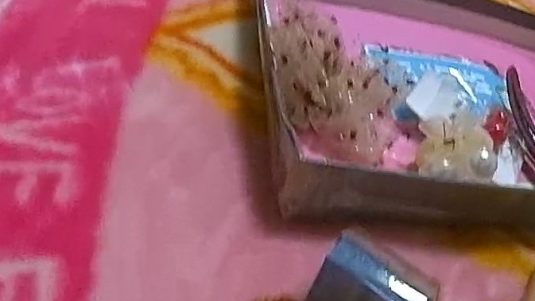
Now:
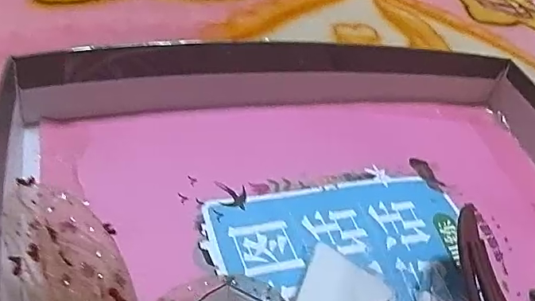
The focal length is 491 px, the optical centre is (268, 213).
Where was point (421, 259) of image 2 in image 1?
[486, 100]
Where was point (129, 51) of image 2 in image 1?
out of view
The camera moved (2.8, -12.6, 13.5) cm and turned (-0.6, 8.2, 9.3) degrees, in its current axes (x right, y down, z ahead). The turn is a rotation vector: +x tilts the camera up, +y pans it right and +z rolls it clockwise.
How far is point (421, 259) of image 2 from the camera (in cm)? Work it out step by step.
In image 1: (486, 100)
Lens distortion: too large to triangulate
Depth by eye ≈ 20.7 cm
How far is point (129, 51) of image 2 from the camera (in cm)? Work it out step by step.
In image 1: out of view, so can't triangulate
Depth by eye ≈ 21.1 cm
